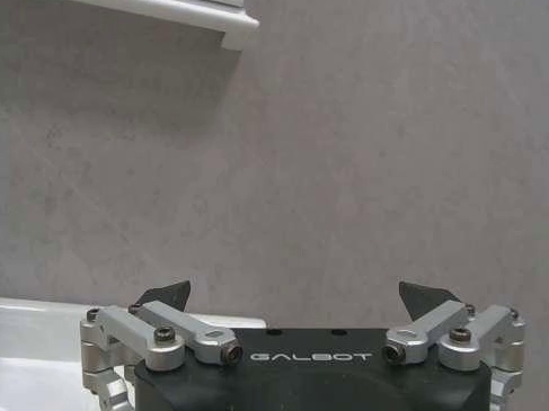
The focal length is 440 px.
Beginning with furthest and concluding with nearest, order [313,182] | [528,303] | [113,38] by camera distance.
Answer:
[528,303]
[313,182]
[113,38]

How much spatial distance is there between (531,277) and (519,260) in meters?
0.040

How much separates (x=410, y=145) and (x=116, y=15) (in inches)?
17.36

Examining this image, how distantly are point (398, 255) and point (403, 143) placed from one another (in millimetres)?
169

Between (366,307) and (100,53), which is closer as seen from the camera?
(100,53)

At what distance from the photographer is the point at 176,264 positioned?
60.9cm

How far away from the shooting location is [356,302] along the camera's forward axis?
2.214ft

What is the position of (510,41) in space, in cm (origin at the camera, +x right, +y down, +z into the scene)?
(35.7, -25.0, 65.4)

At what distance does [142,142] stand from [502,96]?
1.760 ft

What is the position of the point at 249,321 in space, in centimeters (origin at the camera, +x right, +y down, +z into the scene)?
(-3.5, 16.5, 63.3)

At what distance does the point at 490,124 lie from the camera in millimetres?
670

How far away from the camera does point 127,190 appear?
0.580m

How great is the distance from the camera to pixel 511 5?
64.5 centimetres

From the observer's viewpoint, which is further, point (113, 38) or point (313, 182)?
point (313, 182)

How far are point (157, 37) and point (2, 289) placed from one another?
0.381 meters

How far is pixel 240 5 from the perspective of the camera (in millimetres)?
467

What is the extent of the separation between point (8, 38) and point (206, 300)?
418mm

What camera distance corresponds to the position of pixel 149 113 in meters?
0.569

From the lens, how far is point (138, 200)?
0.584 metres

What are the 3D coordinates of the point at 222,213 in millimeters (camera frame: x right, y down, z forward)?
(-71, 11, 610)

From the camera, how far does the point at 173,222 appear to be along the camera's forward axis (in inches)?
23.56

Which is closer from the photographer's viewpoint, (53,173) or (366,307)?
(53,173)

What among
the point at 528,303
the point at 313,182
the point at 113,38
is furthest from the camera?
the point at 528,303
